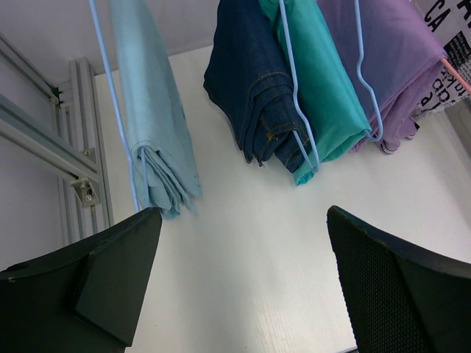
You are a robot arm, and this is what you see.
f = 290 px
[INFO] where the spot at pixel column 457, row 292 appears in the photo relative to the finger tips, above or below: below
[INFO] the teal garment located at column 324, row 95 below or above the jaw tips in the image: above
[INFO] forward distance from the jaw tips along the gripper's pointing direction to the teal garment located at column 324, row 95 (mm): 218
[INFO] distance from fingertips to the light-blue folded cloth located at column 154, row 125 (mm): 193
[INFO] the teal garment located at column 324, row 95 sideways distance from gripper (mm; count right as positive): 100
